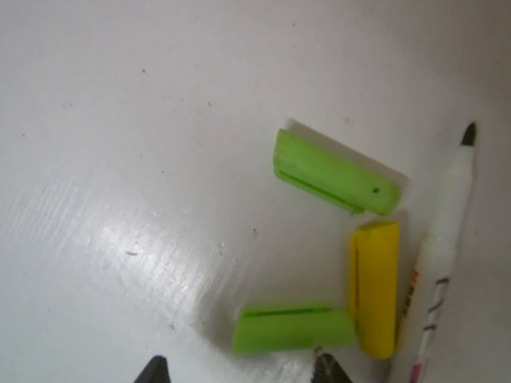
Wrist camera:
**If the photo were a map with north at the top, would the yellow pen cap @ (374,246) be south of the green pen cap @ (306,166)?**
yes

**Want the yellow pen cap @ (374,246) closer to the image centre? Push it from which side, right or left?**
right

